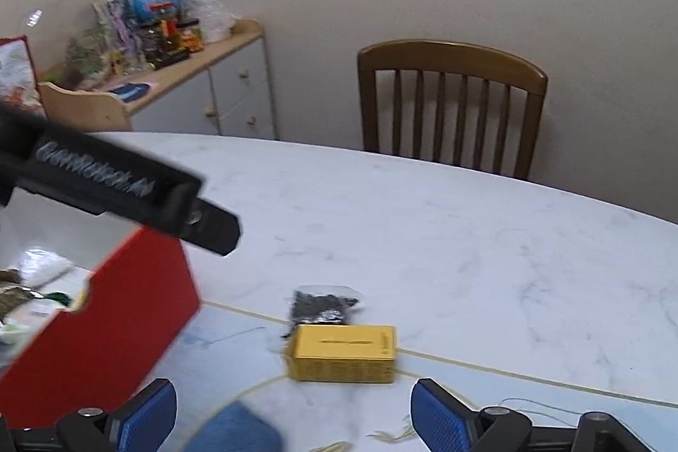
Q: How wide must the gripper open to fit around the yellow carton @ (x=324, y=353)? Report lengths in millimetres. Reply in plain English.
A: The width of the yellow carton @ (x=324, y=353) is 41 millimetres.
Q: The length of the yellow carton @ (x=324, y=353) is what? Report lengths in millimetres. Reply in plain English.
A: A ruler laid along the yellow carton @ (x=324, y=353) would read about 75 millimetres.
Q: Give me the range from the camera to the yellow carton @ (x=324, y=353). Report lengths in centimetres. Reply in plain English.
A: The depth of the yellow carton @ (x=324, y=353) is 31.5 centimetres.
